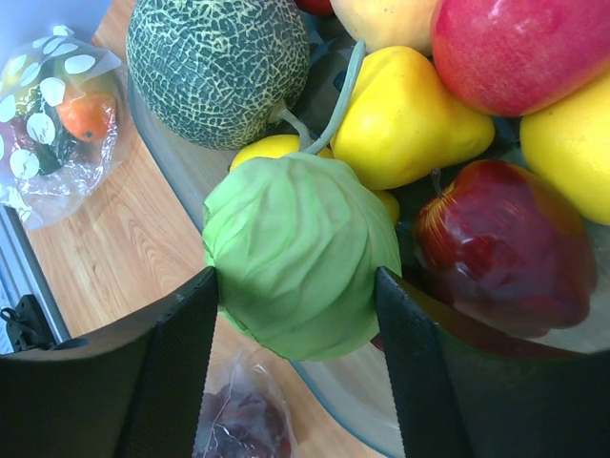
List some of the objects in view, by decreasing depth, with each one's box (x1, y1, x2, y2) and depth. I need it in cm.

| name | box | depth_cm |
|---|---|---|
| yellow lemon | [0, 54, 42, 116] | 40.2 |
| polka dot plastic bag | [0, 27, 129, 230] | 35.4 |
| clear bag of grapes | [193, 349, 298, 458] | 27.6 |
| clear plastic container | [129, 21, 610, 456] | 25.7 |
| yellow lemon | [230, 135, 333, 172] | 24.3 |
| yellow lemon | [372, 190, 400, 225] | 21.5 |
| green netted melon | [127, 0, 310, 150] | 20.3 |
| yellow lemon | [331, 46, 495, 190] | 17.7 |
| yellow lemon | [520, 71, 610, 225] | 16.3 |
| dark red apple | [414, 160, 598, 338] | 16.0 |
| dark red apple | [431, 0, 610, 117] | 15.4 |

